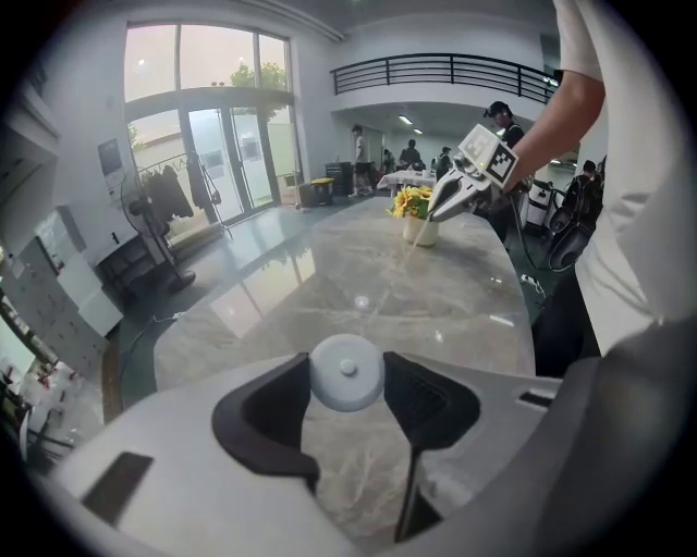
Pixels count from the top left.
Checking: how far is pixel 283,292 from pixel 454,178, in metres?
0.417m
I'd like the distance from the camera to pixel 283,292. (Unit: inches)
12.9in
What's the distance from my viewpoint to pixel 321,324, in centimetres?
26.4cm
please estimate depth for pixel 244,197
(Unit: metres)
3.056m
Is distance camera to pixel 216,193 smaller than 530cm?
yes
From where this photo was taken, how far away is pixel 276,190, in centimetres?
366.2cm
